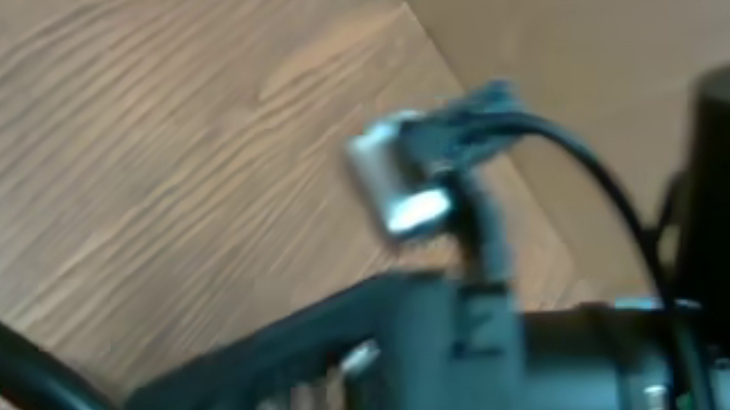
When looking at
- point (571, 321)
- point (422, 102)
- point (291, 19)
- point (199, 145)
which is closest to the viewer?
point (571, 321)

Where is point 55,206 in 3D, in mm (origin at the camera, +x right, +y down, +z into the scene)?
(-187, 0, 420)

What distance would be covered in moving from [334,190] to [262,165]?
0.075 m

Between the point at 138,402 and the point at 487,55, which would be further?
the point at 487,55

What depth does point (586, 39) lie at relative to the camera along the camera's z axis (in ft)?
2.344

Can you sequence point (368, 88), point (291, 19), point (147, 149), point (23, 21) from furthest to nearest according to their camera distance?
point (368, 88), point (291, 19), point (147, 149), point (23, 21)

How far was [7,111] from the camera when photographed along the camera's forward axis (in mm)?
416

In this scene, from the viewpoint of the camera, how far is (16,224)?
39.9 cm

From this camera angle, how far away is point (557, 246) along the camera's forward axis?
0.840 meters

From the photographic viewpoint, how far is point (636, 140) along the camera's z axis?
75.2 cm

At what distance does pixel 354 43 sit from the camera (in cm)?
68.3

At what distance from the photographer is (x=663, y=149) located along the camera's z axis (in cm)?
74.7

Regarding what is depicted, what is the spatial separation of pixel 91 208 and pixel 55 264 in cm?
4.5

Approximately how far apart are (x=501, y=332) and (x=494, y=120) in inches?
3.04

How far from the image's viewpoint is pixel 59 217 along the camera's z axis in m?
0.420

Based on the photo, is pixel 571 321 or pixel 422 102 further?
pixel 422 102

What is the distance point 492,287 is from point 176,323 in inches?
12.08

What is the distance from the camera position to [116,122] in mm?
469

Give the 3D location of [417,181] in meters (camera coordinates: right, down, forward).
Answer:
(0.015, -0.007, 0.234)

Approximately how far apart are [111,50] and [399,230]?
328 millimetres

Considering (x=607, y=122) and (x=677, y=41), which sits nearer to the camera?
(x=677, y=41)

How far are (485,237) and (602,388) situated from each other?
0.178 feet

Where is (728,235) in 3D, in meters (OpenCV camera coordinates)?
(0.092, 0.008, 0.203)
